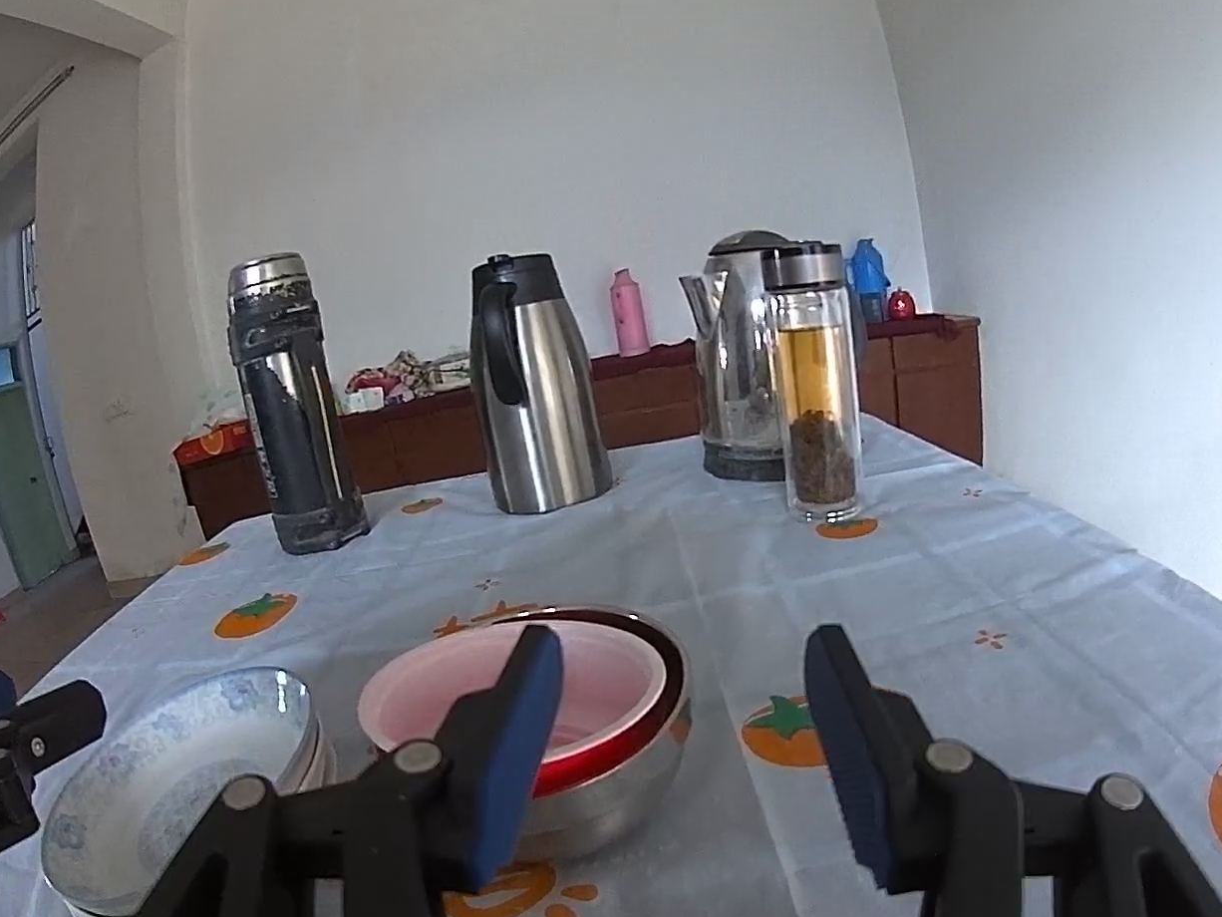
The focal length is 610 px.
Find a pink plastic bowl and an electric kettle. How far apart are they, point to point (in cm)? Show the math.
Pink plastic bowl: at (615, 674), depth: about 24.0 cm
Electric kettle: at (526, 350), depth: about 56.1 cm
Gap across the image: about 23.7 cm
Depth gap = 56.1 - 24.0 = 32.1 cm
Total distance = sqrt(gap across the image^2 + depth gap^2) = sqrt(23.7^2 + 32.1^2) = 39.9 cm
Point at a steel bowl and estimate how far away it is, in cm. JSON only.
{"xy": [582, 817], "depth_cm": 17.2}
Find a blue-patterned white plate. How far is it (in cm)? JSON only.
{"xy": [260, 701], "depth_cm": 25.2}
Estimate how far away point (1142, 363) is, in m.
1.361
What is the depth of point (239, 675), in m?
0.258
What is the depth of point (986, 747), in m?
0.220
